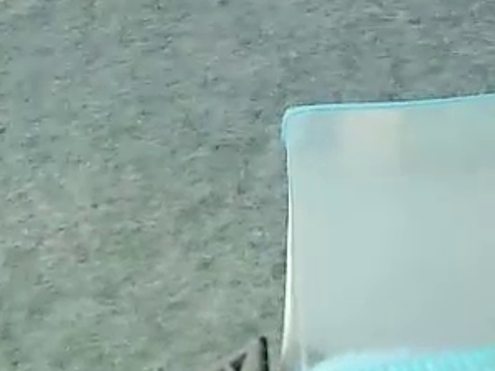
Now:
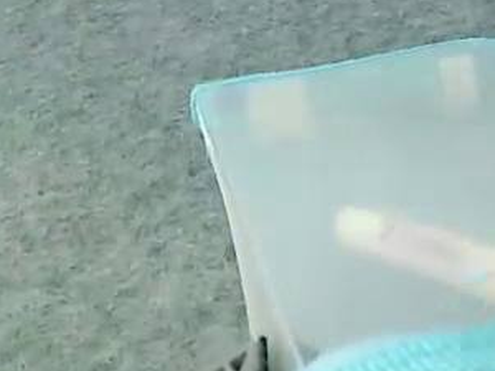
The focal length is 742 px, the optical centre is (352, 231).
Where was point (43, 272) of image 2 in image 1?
[96, 283]
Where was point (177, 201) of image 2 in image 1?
[225, 219]
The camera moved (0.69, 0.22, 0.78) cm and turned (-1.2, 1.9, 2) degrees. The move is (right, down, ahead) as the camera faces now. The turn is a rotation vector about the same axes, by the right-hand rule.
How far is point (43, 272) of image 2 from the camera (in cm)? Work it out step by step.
Match in image 1: (96, 283)
Lens distortion: small
Without the rotation = (96, 283) rotated by (1.2, -1.9, -2) degrees = (70, 277)
Disparity in x = 70 - 43 = 27 px
Pixels from centre = 70 - 352 = -282 px
Depth = (focal length × move right - pixels from centre × move ahead) / disparity = (742 × 0.69 - (-282) × 0.78) / 27 = (511.98 - (-219.96)) / 27 = 731.94 / 27 = 27.1 cm
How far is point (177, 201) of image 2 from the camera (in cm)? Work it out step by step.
Match in image 1: (225, 219)
Lens distortion: small
Without the rotation = (225, 219) rotated by (1.2, -1.9, -2) degrees = (199, 208)
Disparity in x = 199 - 177 = 22 px
Pixels from centre = 199 - 352 = -153 px
Depth = (focal length × move right - pixels from centre × move ahead) / disparity = (742 × 0.69 - (-153) × 0.78) / 22 = (511.98 - (-119.34)) / 22 = 631.32 / 22 = 28.7 cm
